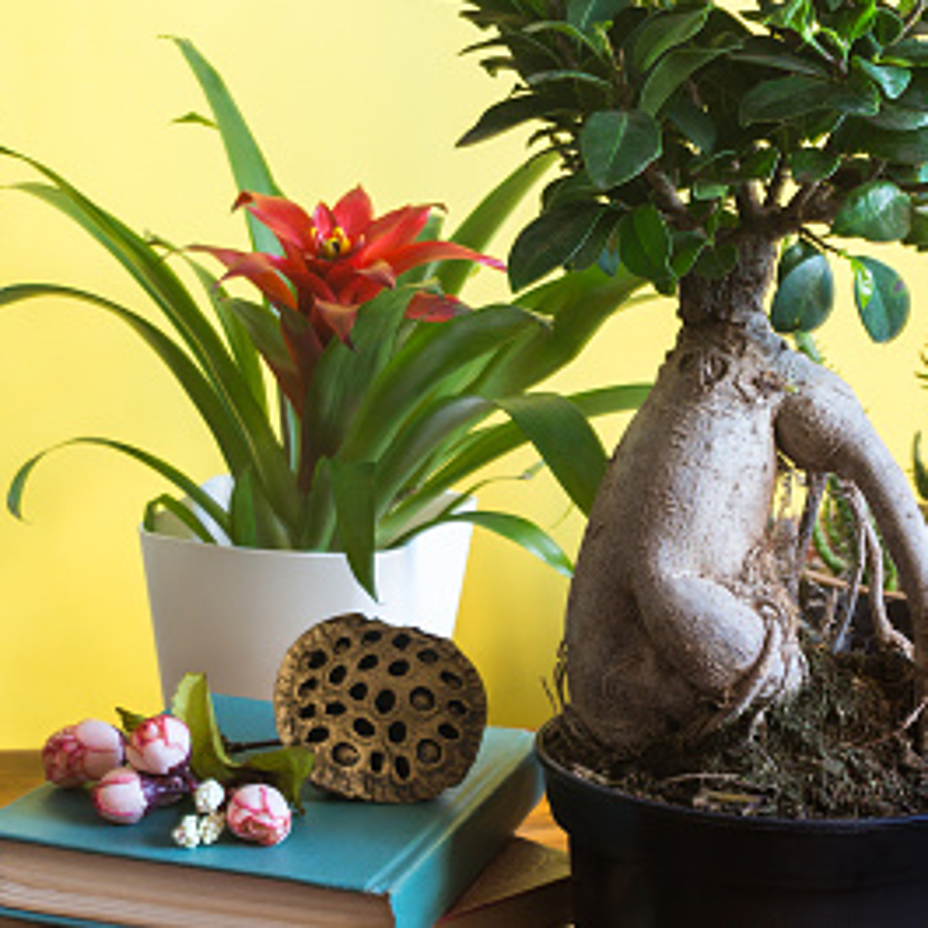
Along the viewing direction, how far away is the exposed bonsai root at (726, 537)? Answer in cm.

about 101.6 centimetres

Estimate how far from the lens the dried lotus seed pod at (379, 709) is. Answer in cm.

about 109.8 centimetres

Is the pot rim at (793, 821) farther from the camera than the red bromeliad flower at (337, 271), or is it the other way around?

the red bromeliad flower

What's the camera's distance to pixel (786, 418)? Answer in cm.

about 102.6 centimetres

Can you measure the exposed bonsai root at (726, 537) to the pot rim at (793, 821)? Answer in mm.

about 116 millimetres

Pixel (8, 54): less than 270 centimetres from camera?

yes

